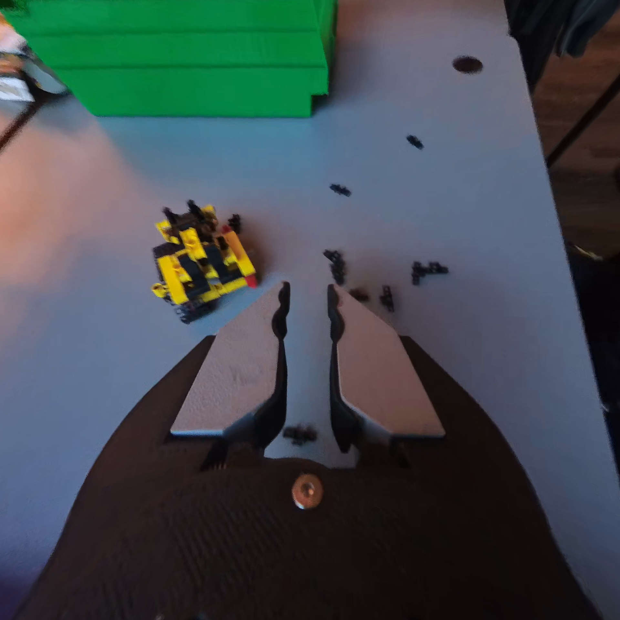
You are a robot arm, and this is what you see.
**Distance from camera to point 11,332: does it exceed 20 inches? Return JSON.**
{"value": false}

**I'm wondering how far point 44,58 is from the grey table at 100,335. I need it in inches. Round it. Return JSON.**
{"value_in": 11}

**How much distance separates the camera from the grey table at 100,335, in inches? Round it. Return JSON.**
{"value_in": 8}

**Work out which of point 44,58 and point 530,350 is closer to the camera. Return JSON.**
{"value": "point 530,350"}

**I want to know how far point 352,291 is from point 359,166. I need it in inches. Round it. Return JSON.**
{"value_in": 6}

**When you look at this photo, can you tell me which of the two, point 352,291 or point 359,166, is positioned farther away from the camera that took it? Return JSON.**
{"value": "point 359,166"}

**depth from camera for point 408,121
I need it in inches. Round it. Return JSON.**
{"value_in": 11}

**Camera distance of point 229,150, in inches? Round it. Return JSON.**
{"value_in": 11}

